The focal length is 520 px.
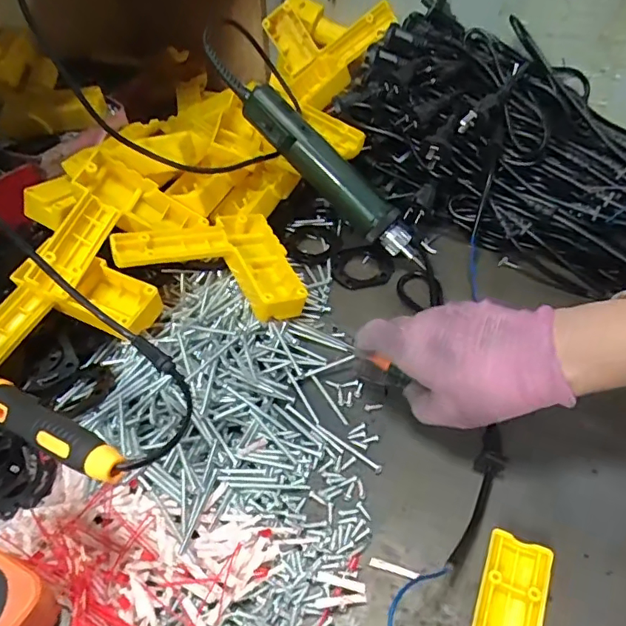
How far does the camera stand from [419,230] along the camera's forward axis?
0.56 m

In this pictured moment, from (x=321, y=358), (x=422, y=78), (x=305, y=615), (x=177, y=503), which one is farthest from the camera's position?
(x=422, y=78)

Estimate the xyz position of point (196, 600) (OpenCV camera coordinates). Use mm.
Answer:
(-68, 167, 302)

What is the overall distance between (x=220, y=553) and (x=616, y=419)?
0.30 metres

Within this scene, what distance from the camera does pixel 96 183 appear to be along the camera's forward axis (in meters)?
0.47

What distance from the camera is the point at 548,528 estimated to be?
0.34 metres

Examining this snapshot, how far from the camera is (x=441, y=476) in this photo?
1.200ft

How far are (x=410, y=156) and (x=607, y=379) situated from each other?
308 millimetres

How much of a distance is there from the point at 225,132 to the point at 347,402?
315mm

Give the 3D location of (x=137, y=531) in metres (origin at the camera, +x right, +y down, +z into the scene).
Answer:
(-0.110, 0.137, 0.327)

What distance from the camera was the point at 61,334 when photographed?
429 millimetres

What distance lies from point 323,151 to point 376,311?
16.1 centimetres

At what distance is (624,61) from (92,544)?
0.69 metres

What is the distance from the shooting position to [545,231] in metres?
0.50

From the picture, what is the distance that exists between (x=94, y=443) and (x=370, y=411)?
205 millimetres

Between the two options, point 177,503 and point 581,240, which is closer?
point 177,503

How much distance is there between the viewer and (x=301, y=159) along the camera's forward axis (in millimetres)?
500

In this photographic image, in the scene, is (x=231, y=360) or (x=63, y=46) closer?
(x=231, y=360)

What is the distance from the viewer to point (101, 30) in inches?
30.72

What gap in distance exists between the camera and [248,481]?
352 mm

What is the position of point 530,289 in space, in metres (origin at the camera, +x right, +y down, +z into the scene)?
(0.217, -0.023, 0.519)

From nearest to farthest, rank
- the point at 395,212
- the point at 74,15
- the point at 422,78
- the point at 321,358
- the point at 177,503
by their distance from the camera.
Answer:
the point at 177,503, the point at 321,358, the point at 395,212, the point at 422,78, the point at 74,15
